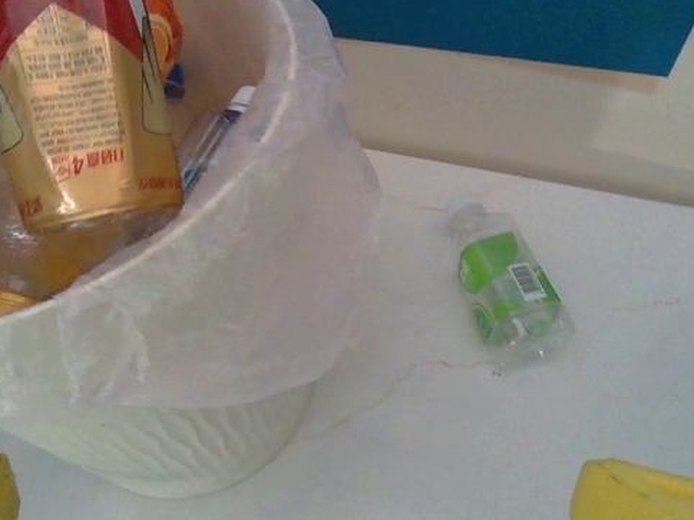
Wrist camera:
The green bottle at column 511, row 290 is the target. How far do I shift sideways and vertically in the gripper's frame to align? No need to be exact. Right by 0.17 metres, then down by 0.13 metres
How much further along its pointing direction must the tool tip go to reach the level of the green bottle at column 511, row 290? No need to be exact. 0.32 metres
